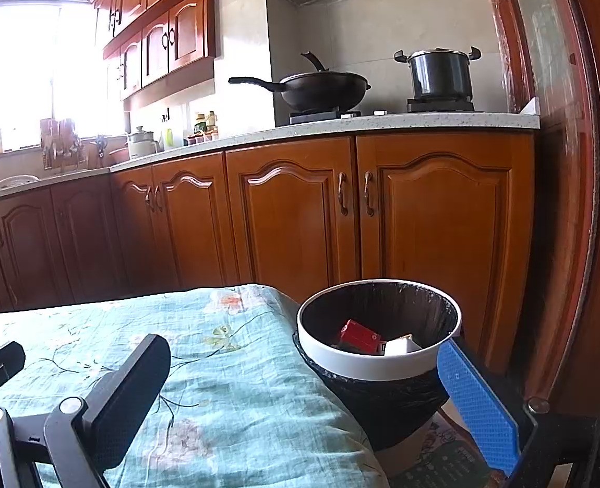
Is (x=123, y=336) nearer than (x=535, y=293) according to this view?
Yes

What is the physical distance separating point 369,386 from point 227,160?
2.808 ft

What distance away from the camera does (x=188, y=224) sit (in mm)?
1165

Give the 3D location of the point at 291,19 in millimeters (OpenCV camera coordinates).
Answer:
(-42, -1052, 1241)

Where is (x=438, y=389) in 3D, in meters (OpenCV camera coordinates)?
(0.144, 0.151, 0.287)

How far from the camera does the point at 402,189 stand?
725mm

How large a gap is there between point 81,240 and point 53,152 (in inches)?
23.84

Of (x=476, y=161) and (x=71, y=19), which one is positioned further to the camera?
(x=71, y=19)

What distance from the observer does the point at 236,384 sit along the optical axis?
0.28 meters

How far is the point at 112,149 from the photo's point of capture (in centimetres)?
171.5

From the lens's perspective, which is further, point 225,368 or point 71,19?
point 71,19

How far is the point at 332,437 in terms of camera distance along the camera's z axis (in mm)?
212

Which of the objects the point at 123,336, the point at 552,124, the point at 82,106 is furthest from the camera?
the point at 82,106

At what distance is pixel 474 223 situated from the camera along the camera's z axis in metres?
0.66

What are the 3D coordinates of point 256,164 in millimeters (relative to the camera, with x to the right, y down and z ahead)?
(-128, -233, 921)

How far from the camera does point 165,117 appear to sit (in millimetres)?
1844

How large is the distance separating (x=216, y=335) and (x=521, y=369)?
32.84 inches

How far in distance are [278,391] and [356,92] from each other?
3.216 feet

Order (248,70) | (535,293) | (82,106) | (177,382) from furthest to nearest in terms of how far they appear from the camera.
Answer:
(82,106)
(248,70)
(535,293)
(177,382)

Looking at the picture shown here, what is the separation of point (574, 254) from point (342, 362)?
19.95 inches

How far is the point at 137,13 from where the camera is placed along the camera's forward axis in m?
1.29

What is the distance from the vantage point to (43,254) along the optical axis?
1.17 metres

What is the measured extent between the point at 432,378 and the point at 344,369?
9.2cm
